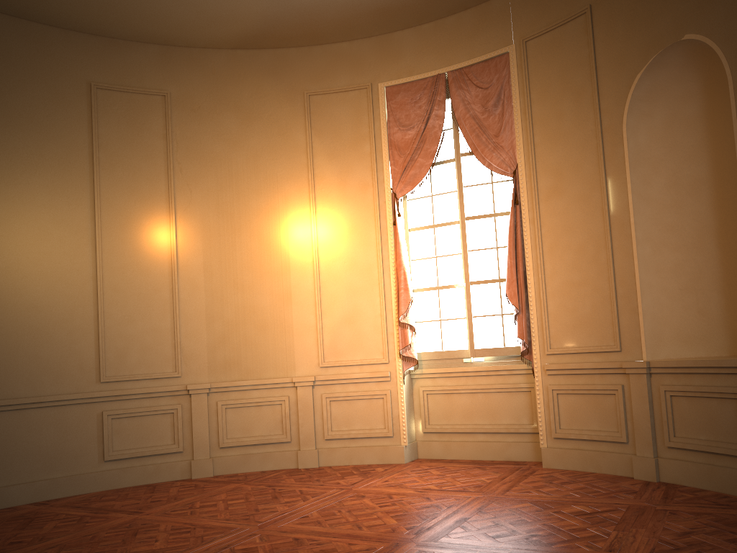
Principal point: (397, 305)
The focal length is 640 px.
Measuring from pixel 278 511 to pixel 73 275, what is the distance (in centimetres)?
300

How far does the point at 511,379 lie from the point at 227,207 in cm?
326

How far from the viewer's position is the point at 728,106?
4.65 metres

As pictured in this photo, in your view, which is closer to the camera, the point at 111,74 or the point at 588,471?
the point at 588,471

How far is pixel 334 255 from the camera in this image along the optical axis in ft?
21.0

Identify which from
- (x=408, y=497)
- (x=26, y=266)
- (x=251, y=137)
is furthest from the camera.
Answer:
(x=251, y=137)

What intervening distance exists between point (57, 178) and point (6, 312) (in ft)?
4.22

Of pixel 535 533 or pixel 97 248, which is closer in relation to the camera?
pixel 535 533

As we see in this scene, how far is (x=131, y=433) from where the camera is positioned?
233 inches

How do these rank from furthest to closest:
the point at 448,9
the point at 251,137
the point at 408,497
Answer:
the point at 251,137 > the point at 448,9 > the point at 408,497

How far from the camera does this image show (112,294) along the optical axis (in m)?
5.95

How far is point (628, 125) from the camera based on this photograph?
4.95m

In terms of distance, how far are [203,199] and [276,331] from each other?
1.50 meters

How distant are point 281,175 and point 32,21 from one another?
2.57m

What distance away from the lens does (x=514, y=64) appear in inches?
226

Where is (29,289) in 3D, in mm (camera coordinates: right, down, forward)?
(-3210, -141, 5556)

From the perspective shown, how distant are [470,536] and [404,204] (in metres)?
3.74

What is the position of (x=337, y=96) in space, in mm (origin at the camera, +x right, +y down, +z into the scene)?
(-620, -2138, 6505)

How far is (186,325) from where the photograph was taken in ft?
20.3

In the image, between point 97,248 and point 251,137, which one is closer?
point 97,248

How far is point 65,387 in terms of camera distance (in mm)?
5661

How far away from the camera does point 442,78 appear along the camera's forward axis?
6175 millimetres

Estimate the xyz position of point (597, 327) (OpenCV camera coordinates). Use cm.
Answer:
(161, 18, 517)
